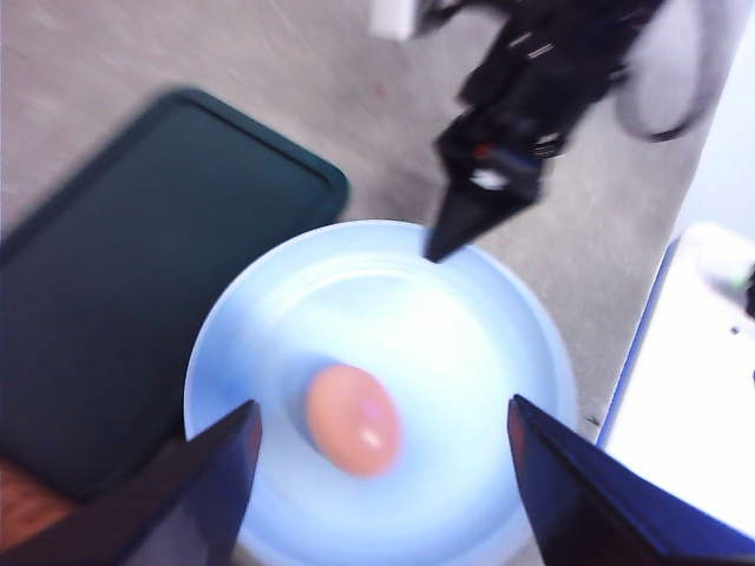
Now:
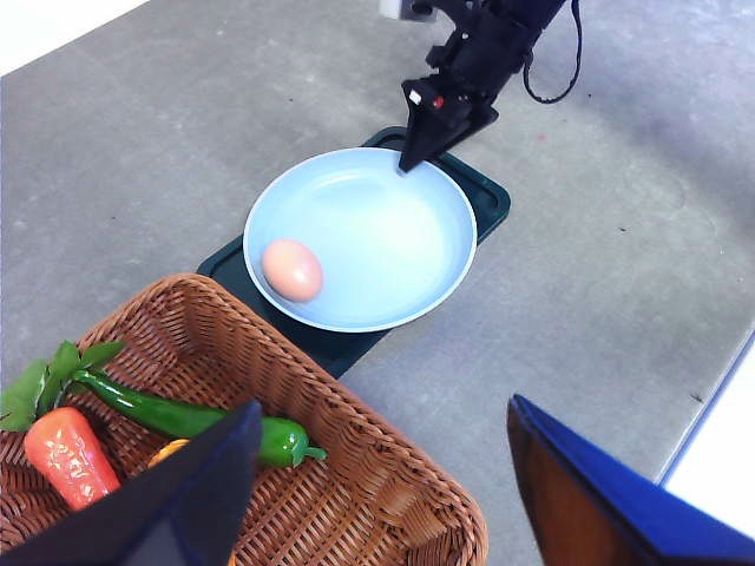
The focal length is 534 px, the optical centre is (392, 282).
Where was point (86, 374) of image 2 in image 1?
out of view
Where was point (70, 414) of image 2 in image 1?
out of view
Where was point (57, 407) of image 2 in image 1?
out of view
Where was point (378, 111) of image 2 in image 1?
[158, 63]
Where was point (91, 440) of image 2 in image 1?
out of view
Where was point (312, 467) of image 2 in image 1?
out of view
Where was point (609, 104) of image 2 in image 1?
[459, 42]
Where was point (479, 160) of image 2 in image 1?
[306, 127]
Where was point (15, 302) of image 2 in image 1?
out of view
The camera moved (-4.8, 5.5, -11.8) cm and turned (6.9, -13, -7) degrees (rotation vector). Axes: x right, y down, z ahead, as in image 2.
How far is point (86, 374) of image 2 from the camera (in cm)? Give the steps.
In image 1: out of view, so can't triangulate
Estimated depth ≈ 36.2 cm
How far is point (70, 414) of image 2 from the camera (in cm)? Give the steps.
In image 1: out of view, so can't triangulate
Estimated depth ≈ 34.2 cm
